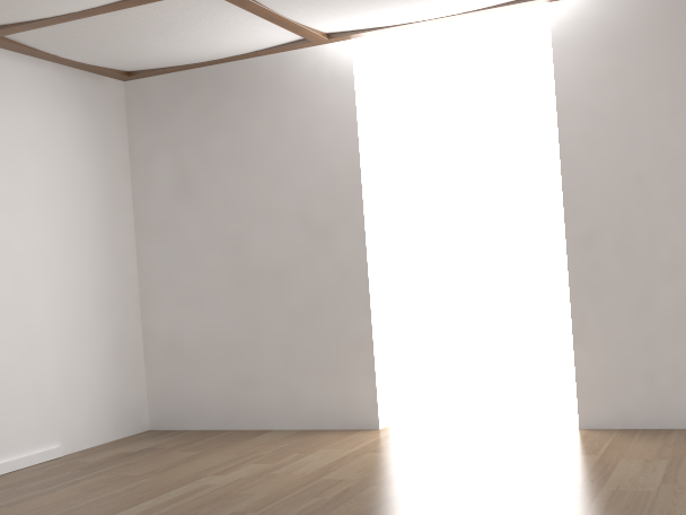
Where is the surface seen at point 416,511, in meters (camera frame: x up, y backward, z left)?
(-1.02, -4.02, -0.30)

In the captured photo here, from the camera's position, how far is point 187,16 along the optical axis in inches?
202

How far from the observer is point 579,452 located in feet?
16.7

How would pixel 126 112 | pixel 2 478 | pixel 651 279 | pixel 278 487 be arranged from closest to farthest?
pixel 278 487
pixel 2 478
pixel 651 279
pixel 126 112

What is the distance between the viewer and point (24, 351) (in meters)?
5.71

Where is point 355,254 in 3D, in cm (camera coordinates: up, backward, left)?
(2, -631, -8)

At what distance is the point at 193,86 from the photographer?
6.72 meters

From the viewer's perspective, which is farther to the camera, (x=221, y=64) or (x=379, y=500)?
(x=221, y=64)

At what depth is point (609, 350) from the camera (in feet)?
18.9

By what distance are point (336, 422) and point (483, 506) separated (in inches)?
94.3

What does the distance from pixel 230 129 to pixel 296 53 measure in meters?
0.66

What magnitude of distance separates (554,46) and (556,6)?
228 millimetres

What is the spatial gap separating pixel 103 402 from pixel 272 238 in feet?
5.04

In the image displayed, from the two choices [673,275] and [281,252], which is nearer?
[673,275]

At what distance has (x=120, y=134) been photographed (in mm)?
6830

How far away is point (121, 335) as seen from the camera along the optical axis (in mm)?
6645

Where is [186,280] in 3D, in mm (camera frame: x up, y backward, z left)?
(-157, -6755, 1065)

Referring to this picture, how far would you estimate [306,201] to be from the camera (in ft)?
21.1

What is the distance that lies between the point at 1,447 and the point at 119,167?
2.18 metres

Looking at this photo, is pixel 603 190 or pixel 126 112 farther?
pixel 126 112

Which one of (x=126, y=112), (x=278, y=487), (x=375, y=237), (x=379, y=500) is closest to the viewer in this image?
(x=379, y=500)

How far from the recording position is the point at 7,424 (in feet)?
18.1

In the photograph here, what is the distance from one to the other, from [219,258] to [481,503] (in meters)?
3.08
